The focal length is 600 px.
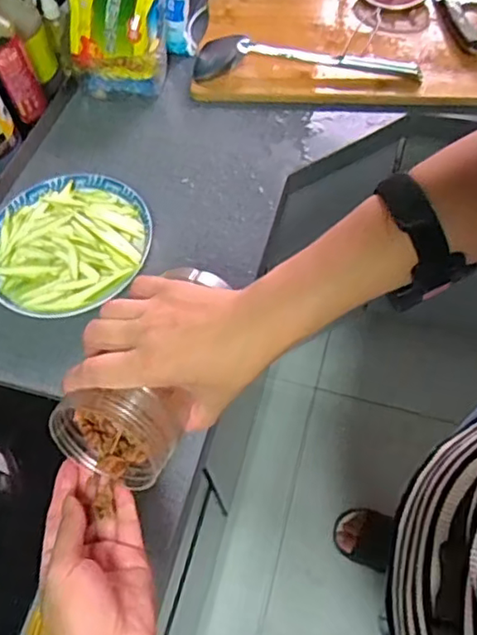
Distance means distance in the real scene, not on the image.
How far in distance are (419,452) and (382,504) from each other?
14.3cm

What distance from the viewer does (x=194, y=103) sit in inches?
34.17

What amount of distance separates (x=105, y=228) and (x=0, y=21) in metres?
0.304

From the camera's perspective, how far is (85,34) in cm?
79.8

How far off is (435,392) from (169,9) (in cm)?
100.6

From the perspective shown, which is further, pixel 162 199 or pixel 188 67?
pixel 188 67

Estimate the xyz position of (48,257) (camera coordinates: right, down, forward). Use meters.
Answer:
(-0.220, -0.074, 0.692)

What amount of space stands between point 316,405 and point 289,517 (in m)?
0.249

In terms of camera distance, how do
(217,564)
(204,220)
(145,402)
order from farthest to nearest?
(217,564) > (204,220) > (145,402)

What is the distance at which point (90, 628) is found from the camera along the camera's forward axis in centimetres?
39.6

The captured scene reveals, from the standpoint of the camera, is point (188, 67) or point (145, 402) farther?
point (188, 67)

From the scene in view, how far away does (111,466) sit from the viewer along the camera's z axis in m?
0.485

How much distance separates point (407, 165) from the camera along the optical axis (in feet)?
2.880

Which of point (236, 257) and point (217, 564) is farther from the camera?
point (217, 564)

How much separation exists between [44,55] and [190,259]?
1.300 ft

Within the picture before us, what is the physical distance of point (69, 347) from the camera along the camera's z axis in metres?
0.677

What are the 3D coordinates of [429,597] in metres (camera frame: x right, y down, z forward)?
(0.118, 0.170, 0.395)

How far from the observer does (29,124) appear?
0.833 metres

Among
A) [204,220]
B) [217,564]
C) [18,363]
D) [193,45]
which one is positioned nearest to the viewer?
[18,363]

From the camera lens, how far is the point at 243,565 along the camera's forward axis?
4.319ft

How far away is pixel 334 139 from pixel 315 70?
0.417 ft

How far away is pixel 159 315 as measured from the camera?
42.1 centimetres

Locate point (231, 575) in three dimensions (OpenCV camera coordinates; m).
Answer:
(-0.015, 0.517, 1.301)
